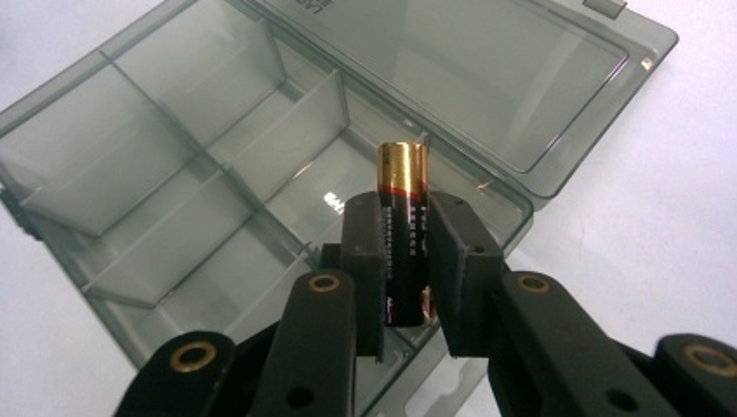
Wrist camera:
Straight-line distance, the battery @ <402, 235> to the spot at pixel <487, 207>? It's about 3.7 inches.
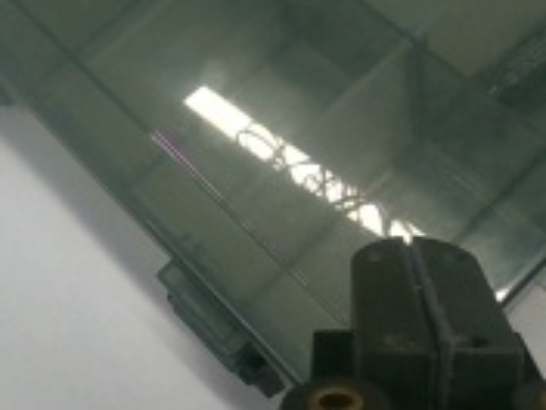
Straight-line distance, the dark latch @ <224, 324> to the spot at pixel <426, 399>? It's about 2.8 inches.
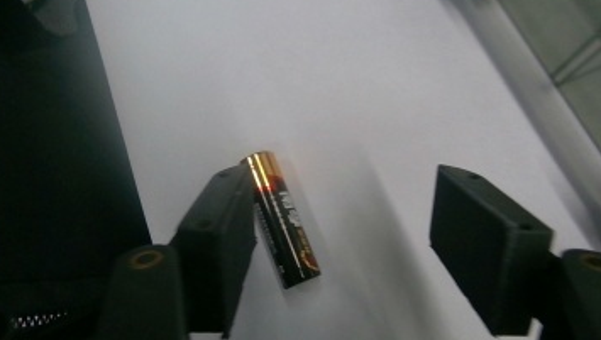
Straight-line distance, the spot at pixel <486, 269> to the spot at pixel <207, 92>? It's about 5.1 inches.
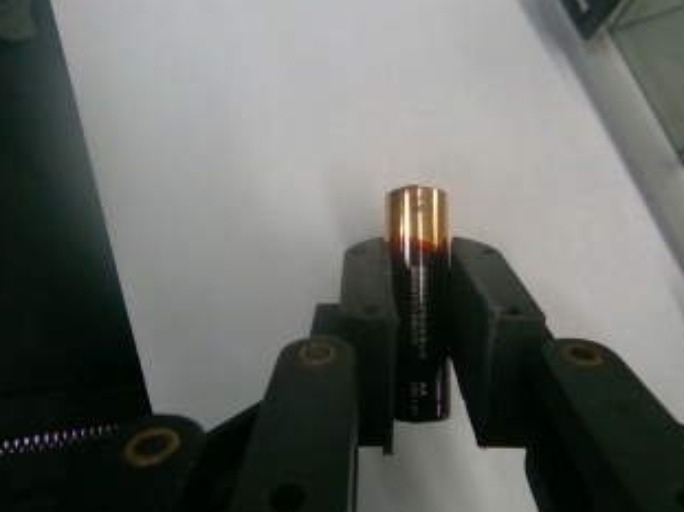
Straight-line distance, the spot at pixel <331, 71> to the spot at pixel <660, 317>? It's about 4.9 inches.
